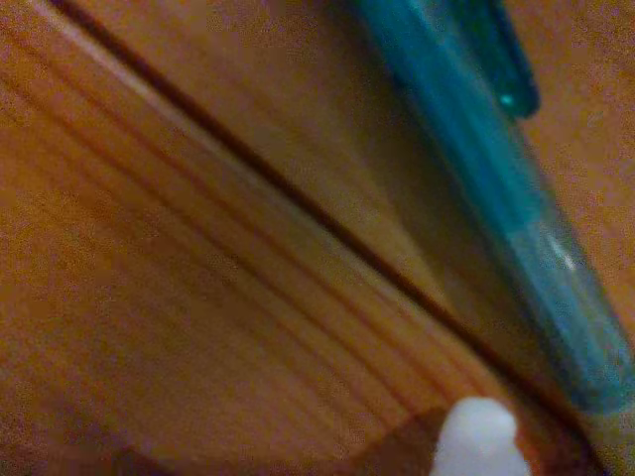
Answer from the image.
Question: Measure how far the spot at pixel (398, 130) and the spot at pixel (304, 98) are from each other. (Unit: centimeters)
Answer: 2.4 centimeters.

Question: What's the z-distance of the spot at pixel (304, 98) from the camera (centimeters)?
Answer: 5.9 centimeters.

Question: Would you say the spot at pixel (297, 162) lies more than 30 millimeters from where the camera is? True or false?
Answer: True.

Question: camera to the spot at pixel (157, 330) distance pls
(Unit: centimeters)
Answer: 6.9 centimeters.

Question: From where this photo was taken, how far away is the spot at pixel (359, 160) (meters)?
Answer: 0.061 meters.

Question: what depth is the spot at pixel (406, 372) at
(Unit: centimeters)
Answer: 7.1 centimeters.

